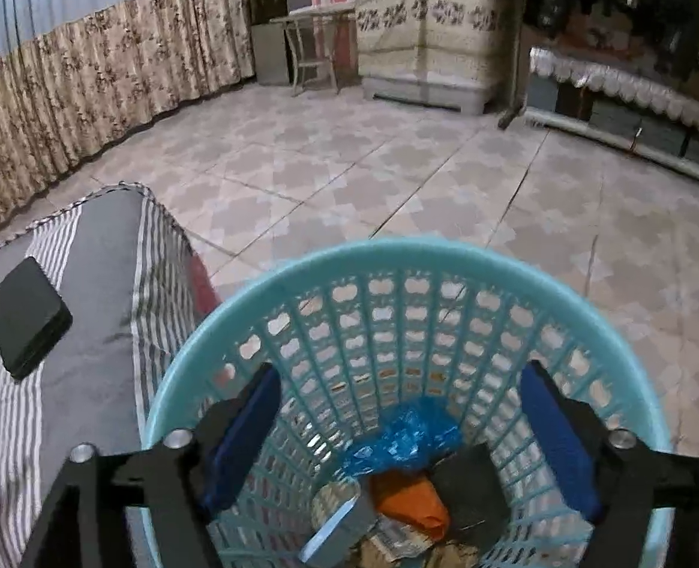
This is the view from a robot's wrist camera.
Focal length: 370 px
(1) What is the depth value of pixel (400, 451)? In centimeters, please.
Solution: Around 26.2 cm.
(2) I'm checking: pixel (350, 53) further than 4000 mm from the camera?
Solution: No.
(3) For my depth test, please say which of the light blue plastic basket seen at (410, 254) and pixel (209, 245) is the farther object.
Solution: Pixel (209, 245).
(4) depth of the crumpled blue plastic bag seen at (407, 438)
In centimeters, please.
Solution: Around 26.7 cm.
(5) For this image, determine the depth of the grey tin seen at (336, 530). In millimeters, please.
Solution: Around 240 mm.
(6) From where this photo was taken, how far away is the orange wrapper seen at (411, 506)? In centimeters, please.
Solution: Around 26.0 cm.
